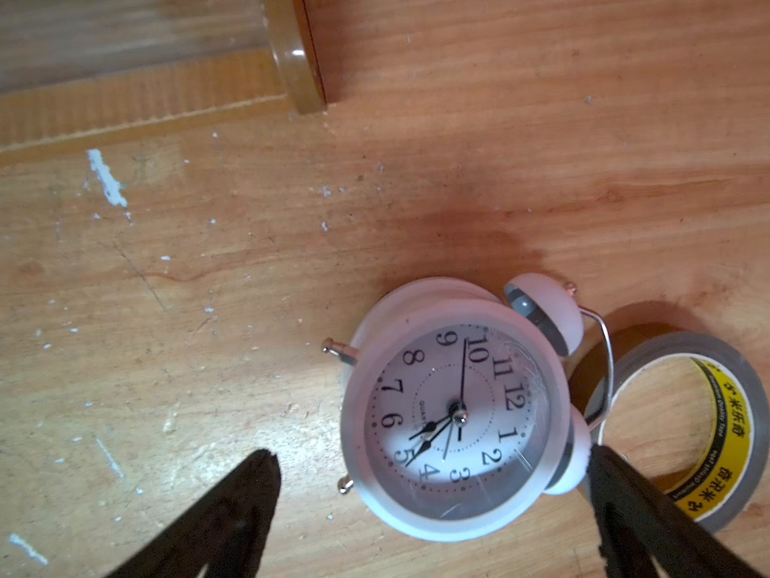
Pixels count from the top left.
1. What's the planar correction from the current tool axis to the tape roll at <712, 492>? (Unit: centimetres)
right 15, down 8
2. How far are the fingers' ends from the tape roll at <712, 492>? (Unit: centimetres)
17
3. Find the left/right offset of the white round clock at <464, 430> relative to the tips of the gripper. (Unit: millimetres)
right 11
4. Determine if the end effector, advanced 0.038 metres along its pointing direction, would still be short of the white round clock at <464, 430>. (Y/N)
N
